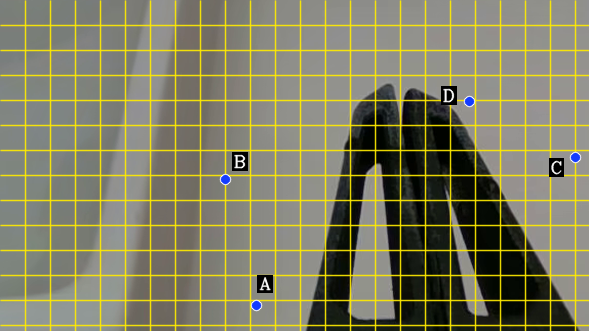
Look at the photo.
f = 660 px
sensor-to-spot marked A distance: 255 mm
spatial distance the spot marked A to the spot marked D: 135 mm
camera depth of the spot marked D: 301 mm
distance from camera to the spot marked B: 289 mm
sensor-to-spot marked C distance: 277 mm
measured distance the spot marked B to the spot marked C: 153 mm
